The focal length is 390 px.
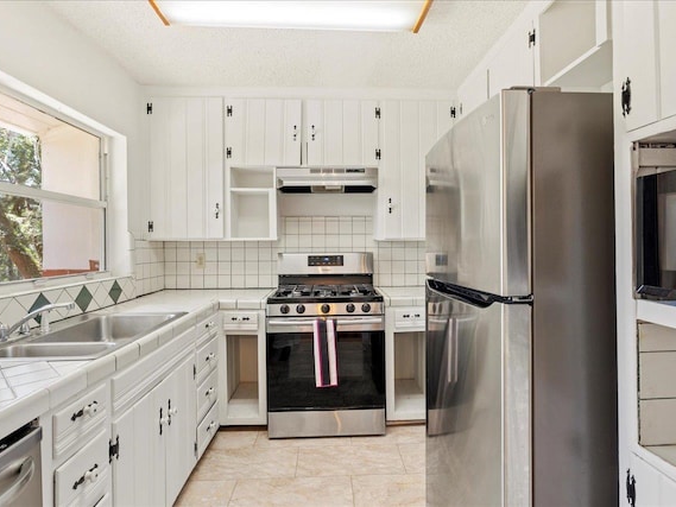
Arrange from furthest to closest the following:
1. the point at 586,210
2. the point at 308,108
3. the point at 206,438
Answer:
the point at 308,108, the point at 206,438, the point at 586,210

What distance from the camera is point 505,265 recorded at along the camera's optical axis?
1.06 metres

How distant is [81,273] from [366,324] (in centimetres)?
176

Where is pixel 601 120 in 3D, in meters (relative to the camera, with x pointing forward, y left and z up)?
(1.05, -0.74, 0.37)

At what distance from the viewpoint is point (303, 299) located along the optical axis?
8.44 ft

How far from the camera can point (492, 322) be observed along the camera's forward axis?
111cm

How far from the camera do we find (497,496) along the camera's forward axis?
1097mm

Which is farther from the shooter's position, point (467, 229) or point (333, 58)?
point (333, 58)

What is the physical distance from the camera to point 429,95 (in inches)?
115

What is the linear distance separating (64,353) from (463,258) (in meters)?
1.56

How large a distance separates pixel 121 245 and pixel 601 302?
2.74 metres

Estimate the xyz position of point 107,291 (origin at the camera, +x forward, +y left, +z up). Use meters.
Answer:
(2.40, 1.40, -0.23)

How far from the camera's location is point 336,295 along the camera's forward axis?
2.65 metres

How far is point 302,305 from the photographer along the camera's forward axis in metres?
2.56

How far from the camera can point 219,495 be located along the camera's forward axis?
79.3 inches

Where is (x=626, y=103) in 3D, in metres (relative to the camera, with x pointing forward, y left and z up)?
(0.94, -0.72, 0.37)

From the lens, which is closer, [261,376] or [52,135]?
[52,135]

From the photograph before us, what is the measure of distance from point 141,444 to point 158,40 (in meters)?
2.11

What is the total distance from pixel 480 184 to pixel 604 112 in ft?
1.24

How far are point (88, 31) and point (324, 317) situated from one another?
6.96ft

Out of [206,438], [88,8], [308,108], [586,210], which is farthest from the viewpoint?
[308,108]

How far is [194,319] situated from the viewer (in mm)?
2178

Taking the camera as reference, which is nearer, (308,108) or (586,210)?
(586,210)
